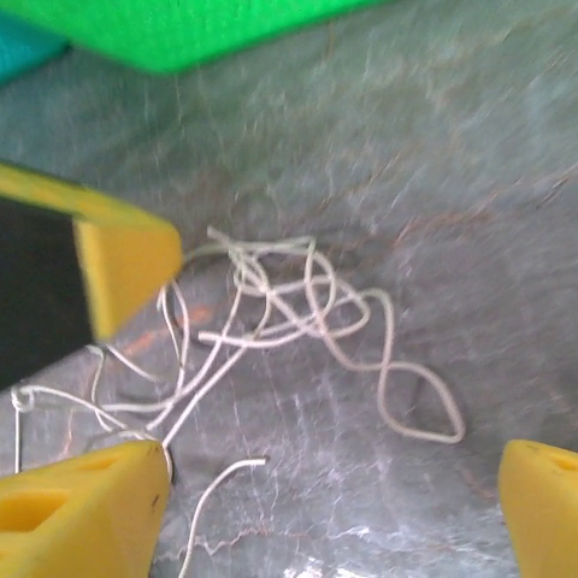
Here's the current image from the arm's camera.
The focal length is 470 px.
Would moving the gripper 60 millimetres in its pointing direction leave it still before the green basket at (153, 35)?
yes
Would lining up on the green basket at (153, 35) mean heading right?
no
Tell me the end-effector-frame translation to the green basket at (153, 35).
left: 68 millimetres, up: 80 millimetres and forward: 131 millimetres
